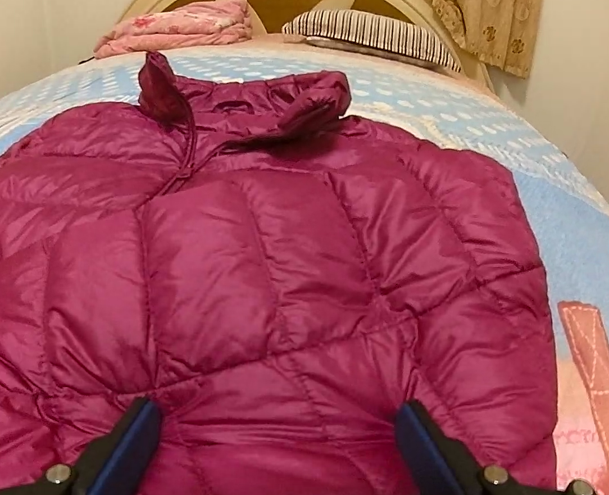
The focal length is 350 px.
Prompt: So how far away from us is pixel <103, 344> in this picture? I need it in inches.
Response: Roughly 3.7 inches.

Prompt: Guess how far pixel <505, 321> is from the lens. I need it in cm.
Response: Roughly 11.4 centimetres.

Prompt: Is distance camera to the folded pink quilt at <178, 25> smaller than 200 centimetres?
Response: Yes.

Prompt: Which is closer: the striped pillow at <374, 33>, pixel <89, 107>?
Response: Pixel <89, 107>.

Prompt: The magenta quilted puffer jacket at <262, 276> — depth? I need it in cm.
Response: Roughly 11.9 centimetres.

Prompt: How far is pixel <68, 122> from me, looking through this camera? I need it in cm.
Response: Roughly 23.8 centimetres.

